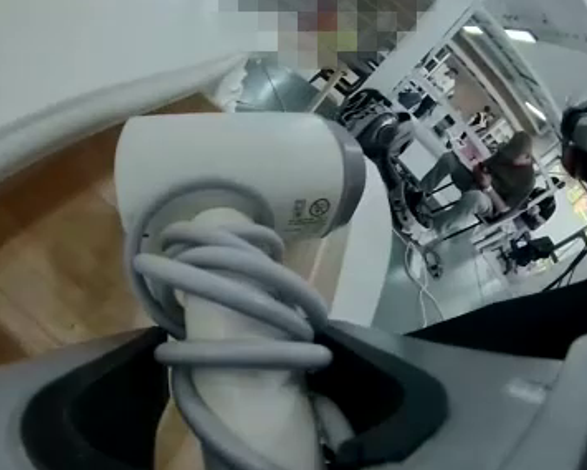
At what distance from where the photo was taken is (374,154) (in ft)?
7.38

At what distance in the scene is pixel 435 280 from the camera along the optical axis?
2.04 meters

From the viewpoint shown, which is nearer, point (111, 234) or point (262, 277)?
point (262, 277)

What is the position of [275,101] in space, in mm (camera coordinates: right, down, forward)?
(-116, -1133, 1964)

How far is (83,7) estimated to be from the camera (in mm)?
123

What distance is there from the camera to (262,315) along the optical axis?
0.298 feet

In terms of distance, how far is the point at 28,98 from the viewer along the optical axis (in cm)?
7.7

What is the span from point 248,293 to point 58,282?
191mm

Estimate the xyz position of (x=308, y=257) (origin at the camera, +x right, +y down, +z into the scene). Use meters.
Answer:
(0.013, 0.020, 0.226)

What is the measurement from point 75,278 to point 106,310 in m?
0.04

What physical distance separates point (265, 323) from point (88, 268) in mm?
184

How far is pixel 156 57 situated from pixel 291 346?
223 millimetres

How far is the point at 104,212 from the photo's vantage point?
0.20m

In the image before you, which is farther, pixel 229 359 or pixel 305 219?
pixel 305 219

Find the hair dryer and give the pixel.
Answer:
[248, 187]

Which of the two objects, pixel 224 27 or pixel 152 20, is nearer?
pixel 152 20

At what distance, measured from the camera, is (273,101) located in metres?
1.95

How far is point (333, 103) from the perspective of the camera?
2613 millimetres
